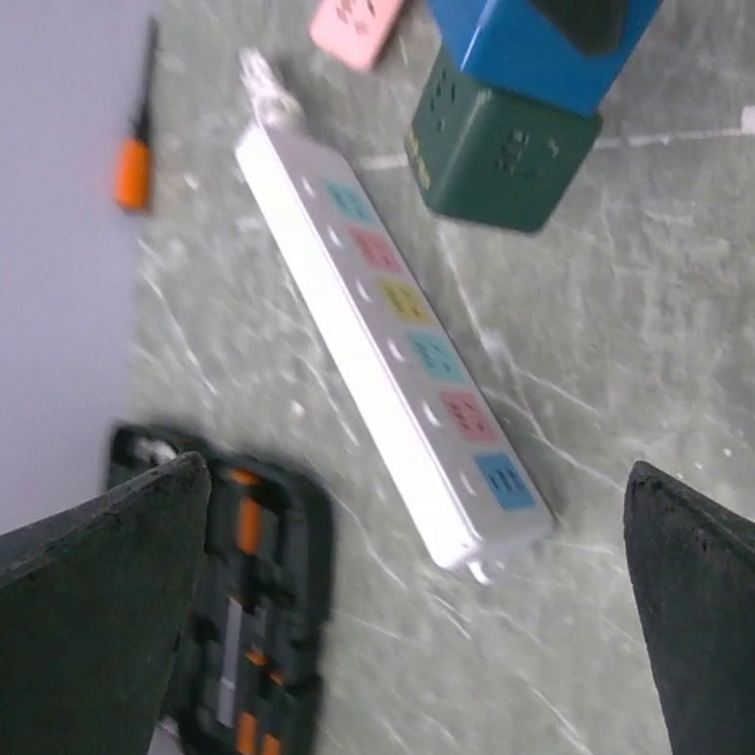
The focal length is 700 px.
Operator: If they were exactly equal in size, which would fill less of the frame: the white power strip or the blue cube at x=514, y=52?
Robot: The white power strip.
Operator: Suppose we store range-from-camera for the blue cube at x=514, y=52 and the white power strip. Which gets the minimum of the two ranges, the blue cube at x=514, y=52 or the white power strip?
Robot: The blue cube.
